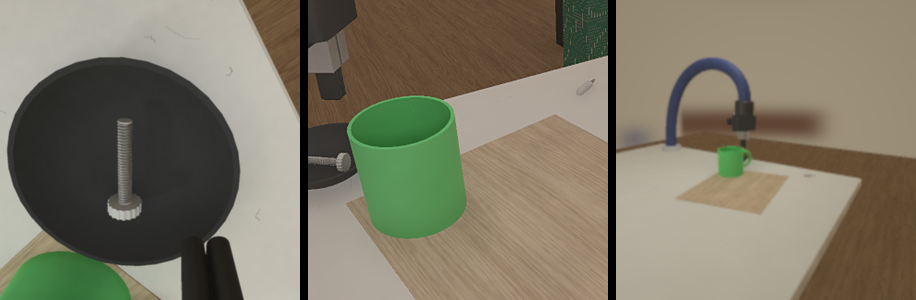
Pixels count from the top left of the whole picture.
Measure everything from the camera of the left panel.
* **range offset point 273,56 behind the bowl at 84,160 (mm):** 792
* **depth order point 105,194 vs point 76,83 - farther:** point 105,194
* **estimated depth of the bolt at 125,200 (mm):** 156
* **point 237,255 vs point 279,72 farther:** point 279,72
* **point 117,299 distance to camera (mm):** 187
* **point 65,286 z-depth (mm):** 172
